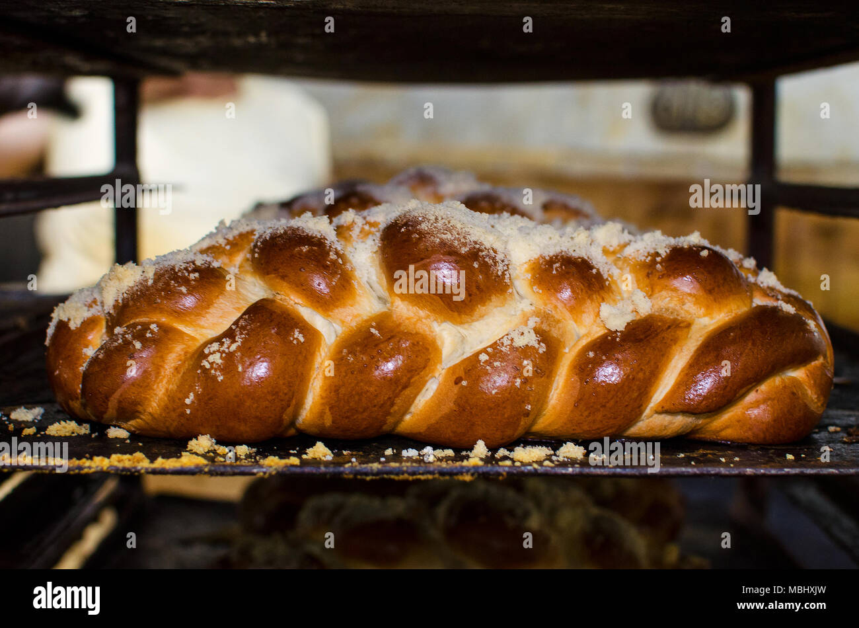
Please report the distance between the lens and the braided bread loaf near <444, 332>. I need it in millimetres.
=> 457
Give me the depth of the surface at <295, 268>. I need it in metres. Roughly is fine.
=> 0.46
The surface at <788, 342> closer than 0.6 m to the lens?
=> Yes
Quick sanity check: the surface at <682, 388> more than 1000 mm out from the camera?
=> No
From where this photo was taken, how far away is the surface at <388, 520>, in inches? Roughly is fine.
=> 23
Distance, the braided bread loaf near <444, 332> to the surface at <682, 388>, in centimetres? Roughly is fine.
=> 11
